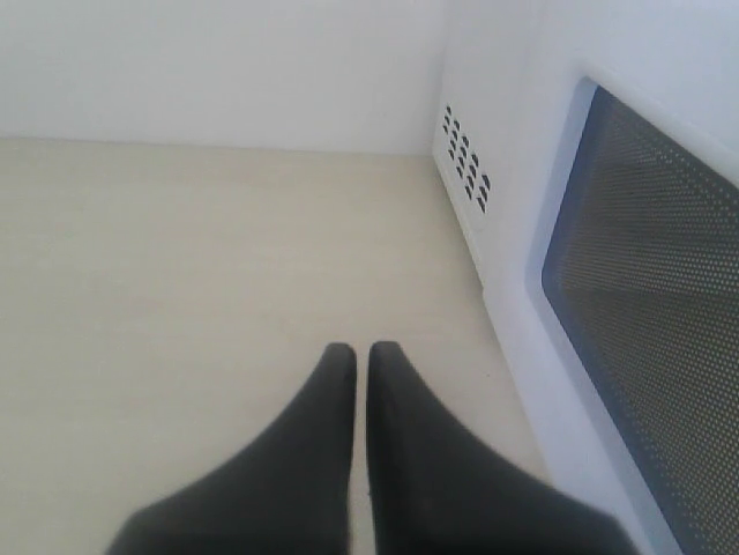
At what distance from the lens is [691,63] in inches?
8.26

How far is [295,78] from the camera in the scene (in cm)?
64.3

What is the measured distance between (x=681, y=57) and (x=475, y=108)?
286 mm

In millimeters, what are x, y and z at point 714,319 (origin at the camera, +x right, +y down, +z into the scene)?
(128, 25, 212)

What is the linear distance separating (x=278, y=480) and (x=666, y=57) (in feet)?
0.752

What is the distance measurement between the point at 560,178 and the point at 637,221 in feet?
0.285

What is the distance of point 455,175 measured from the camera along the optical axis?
56.1 cm

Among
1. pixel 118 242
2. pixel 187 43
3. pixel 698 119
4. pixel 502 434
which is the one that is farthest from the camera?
pixel 187 43

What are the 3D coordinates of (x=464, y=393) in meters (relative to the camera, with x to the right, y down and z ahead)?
(0.065, 0.095, 0.383)

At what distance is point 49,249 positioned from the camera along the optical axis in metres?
0.492

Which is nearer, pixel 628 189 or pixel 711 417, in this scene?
pixel 711 417

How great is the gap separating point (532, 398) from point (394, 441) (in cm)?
30.6

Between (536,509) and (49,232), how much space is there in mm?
547

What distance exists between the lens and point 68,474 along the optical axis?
0.315m

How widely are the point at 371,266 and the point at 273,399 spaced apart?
16.9 centimetres

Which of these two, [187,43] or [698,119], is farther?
[187,43]

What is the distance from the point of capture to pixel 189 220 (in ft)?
1.799

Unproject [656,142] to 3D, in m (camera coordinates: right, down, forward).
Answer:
(0.122, -0.046, 0.241)

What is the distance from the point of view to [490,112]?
453 mm

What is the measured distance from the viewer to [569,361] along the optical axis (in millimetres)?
313

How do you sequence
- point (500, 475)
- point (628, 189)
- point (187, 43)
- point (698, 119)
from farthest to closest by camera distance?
point (187, 43) → point (628, 189) → point (698, 119) → point (500, 475)

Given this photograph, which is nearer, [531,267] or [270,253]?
[531,267]

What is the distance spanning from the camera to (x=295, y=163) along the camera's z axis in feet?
2.198
